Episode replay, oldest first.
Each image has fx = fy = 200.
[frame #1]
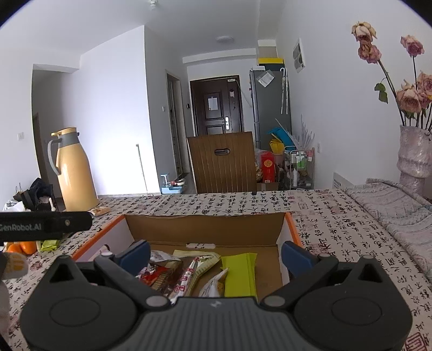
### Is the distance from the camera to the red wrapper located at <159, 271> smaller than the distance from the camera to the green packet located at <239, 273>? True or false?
false

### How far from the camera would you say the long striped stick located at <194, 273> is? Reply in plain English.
Its depth is about 0.28 m.

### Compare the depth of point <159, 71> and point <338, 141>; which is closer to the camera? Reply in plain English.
Closer: point <338, 141>

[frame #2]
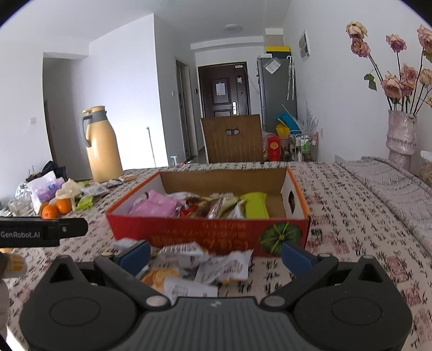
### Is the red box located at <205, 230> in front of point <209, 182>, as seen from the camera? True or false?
true

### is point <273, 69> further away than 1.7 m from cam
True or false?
true

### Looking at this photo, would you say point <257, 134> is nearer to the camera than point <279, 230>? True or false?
false

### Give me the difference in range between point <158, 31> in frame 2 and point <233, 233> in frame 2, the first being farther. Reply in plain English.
Around 1.96 m, I think.

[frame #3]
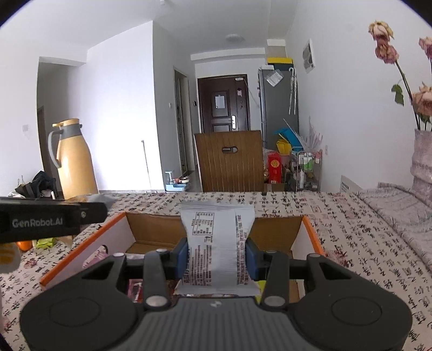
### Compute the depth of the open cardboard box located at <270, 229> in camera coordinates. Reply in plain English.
Depth: 0.31 m.

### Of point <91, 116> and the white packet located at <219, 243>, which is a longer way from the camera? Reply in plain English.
Farther: point <91, 116>

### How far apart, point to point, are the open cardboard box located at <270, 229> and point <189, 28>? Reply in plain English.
It's about 3.56 m.

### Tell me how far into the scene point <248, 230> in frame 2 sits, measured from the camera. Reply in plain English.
I'd estimate 0.26 m.

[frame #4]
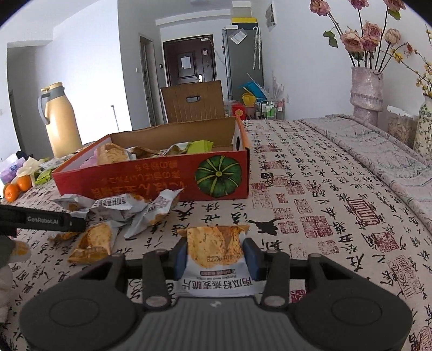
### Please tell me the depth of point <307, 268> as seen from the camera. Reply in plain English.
0.08 m, roughly.

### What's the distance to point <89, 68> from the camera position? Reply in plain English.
It's about 2.07 m away.

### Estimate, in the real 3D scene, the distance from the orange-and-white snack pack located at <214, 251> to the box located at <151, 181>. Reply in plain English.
Approximately 0.16 m.

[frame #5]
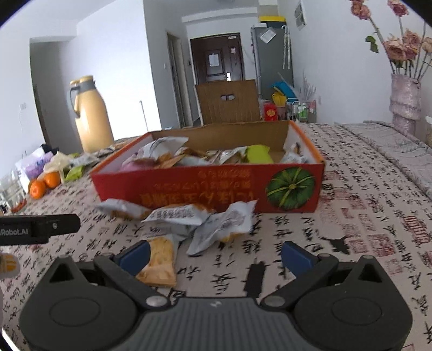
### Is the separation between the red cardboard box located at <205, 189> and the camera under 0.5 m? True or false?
true

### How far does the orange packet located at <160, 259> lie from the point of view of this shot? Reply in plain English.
It's 0.18 m away.

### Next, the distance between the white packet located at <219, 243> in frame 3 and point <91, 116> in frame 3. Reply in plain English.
Close to 3.50 m.

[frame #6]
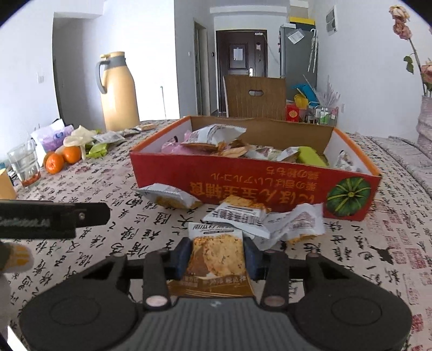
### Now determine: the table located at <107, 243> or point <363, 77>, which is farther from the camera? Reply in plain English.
It would be point <363, 77>.

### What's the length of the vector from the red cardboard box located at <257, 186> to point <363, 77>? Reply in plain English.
I'd say 1.58 m.

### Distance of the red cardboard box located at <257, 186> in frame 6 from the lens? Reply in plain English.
Approximately 0.23 m.

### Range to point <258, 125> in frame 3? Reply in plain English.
I'd estimate 4.37 m.

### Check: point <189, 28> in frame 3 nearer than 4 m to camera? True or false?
true

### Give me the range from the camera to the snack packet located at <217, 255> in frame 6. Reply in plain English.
Close to 0.13 m.

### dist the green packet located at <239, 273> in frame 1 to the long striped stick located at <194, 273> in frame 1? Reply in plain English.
About 0.07 m apart.

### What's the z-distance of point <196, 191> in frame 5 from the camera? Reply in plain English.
Looks like 0.25 m.

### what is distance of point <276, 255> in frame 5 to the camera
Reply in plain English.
Close to 0.19 m.

